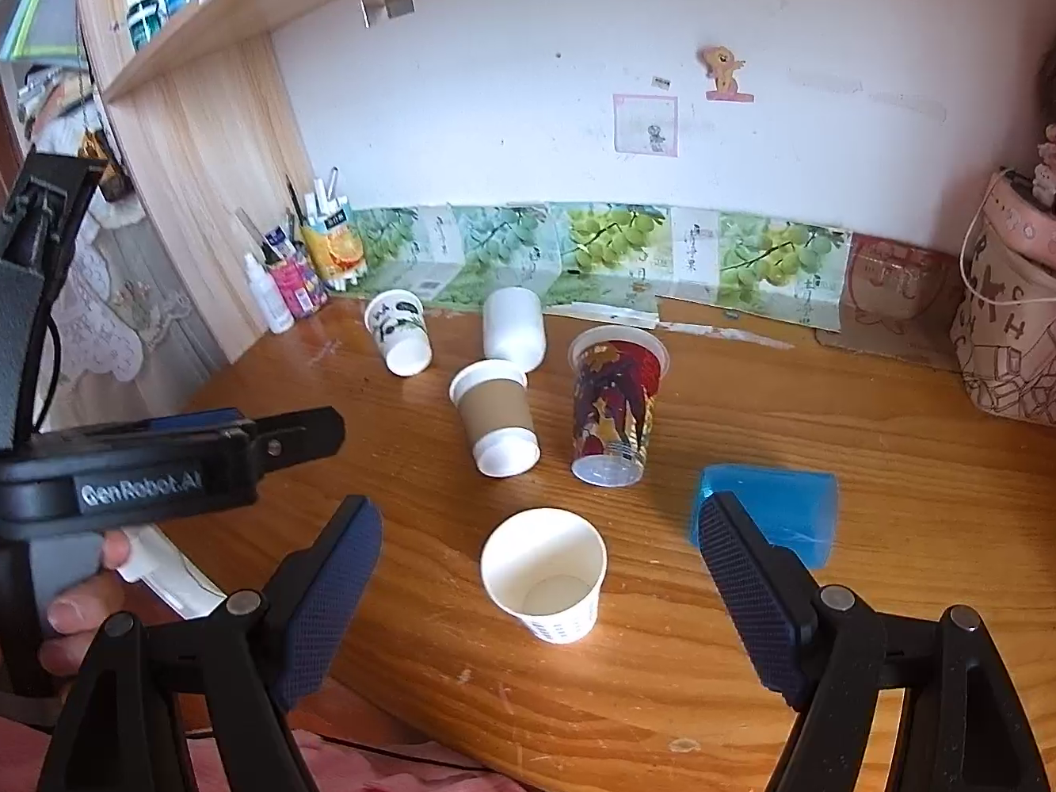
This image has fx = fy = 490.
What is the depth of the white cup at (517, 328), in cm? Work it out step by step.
True span ≈ 6.3 cm
Endpoints: (483, 330), (544, 328)
Span in pixels = √((544 − 483)² + (330 − 328)²) = 61 px
Distance = focal length × true span ÷ span in pixels = 490 × 6.3 ÷ 61 = 50.6 cm
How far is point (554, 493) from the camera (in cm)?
40.2
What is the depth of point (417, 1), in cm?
46.5
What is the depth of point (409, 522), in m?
0.40
